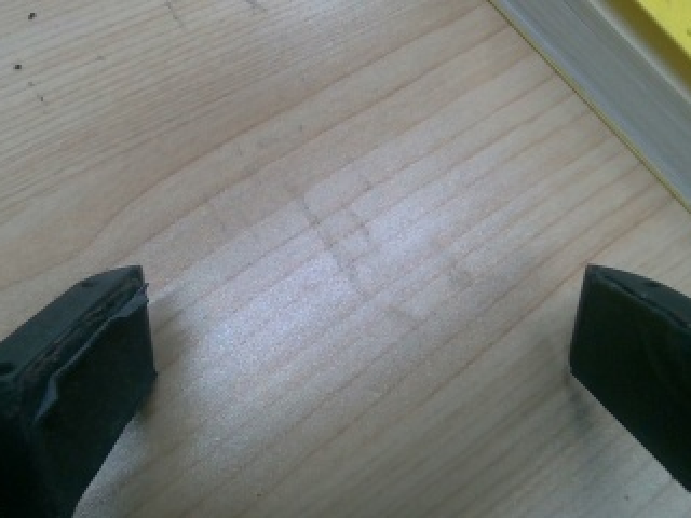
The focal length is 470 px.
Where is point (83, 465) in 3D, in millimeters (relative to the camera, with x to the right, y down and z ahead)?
(-38, 30, 64)

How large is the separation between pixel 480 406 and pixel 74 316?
0.263ft

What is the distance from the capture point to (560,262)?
11.4 cm

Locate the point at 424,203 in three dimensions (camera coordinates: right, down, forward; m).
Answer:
(0.019, -0.013, 0.116)

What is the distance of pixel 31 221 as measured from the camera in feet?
0.346

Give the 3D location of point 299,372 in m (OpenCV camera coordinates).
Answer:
(-0.010, 0.024, 0.100)

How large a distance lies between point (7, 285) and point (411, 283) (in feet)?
0.301

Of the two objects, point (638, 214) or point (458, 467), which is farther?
point (638, 214)

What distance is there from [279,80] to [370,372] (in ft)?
0.259

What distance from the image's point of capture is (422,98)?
0.126 meters

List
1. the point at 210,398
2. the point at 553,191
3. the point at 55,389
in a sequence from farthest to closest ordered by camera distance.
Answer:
the point at 553,191 > the point at 210,398 > the point at 55,389

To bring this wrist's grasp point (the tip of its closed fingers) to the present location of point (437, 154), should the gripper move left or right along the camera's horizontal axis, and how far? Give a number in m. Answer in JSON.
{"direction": "right", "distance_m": 0.022}

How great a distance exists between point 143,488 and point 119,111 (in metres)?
0.090

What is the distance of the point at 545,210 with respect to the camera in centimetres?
11.9

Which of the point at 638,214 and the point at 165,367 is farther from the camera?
the point at 638,214

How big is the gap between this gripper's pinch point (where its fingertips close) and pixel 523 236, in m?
0.043

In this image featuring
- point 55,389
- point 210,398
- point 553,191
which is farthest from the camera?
point 553,191

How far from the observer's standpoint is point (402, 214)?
114 mm

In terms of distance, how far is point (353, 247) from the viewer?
0.110m

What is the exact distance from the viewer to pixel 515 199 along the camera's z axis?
0.390 feet

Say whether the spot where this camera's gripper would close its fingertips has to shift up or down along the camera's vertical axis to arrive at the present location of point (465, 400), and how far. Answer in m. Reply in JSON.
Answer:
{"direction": "down", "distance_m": 0.023}

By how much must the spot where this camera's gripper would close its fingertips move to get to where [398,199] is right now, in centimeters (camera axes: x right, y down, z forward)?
(1.1, -2.2, 0.2)

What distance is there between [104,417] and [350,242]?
63 millimetres

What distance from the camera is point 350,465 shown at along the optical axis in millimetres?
95

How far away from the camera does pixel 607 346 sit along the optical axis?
0.083 m

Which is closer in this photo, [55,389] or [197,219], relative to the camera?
[55,389]

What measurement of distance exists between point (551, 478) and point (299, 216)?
0.078 metres
